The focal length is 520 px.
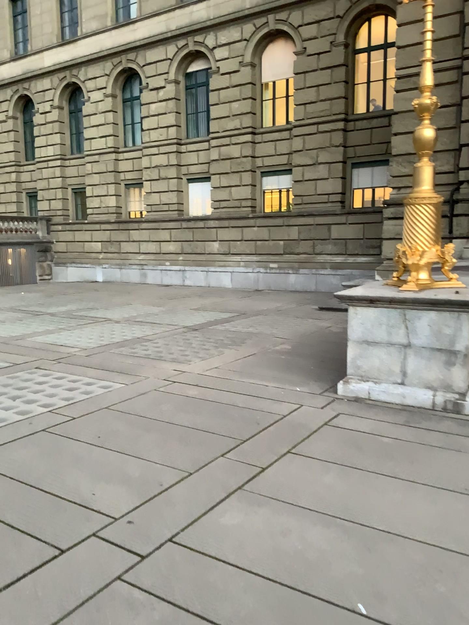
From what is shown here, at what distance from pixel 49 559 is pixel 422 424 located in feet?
10.9

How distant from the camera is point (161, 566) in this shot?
2.68 metres

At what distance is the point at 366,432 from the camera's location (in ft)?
14.8

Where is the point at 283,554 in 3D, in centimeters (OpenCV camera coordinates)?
(27, 133, 278)

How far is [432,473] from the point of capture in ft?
12.2

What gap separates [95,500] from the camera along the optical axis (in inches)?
133

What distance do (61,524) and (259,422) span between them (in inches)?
84.1

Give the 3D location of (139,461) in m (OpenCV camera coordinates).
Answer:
(-0.72, 1.19, 3.96)

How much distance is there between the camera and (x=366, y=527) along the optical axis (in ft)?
9.98

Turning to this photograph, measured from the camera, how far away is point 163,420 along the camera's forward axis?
4855 millimetres

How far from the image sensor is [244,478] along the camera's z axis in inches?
145

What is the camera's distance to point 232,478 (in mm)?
3684

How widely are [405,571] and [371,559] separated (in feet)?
0.59

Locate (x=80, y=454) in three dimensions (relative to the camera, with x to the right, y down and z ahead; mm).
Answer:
(-1207, 1173, 4094)

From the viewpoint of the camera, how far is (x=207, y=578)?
258 cm
